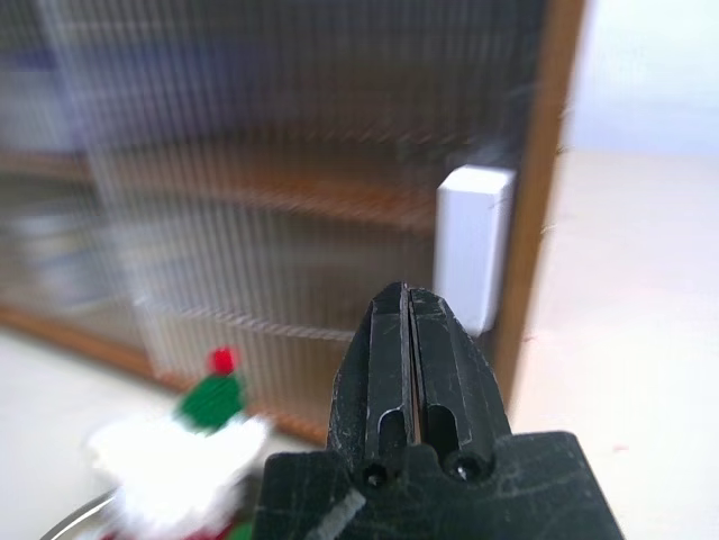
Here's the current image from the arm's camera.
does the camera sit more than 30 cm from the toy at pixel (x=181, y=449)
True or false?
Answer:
false
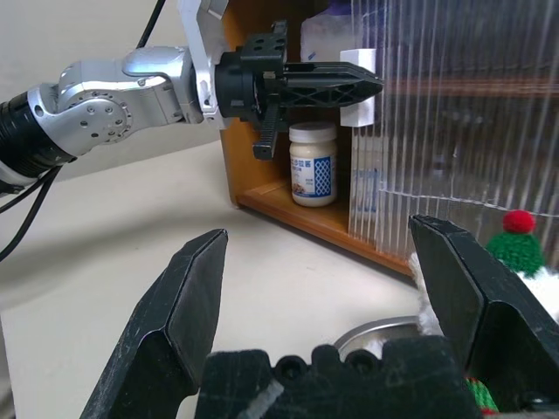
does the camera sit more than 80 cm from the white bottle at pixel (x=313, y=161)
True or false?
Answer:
false
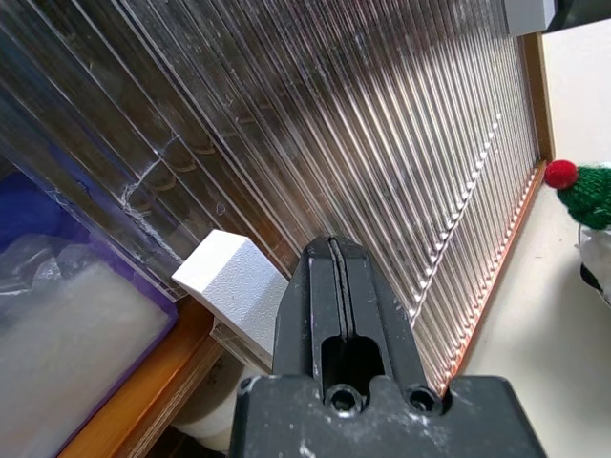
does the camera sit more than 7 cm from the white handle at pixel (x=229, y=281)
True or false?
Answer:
true
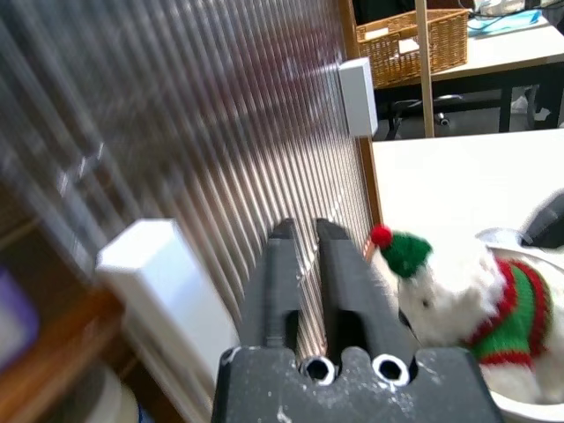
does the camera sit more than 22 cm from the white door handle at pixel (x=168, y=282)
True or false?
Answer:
false
